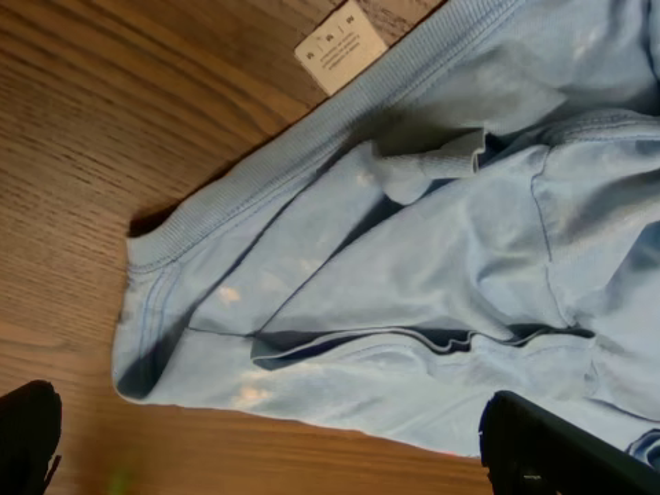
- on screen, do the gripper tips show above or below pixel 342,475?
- above
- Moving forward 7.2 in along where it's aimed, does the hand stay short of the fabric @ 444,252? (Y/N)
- N
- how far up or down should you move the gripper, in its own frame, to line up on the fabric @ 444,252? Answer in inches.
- 0.8 in down
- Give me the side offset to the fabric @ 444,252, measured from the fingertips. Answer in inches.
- 3.2 in right
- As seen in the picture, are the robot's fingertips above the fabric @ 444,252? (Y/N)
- N
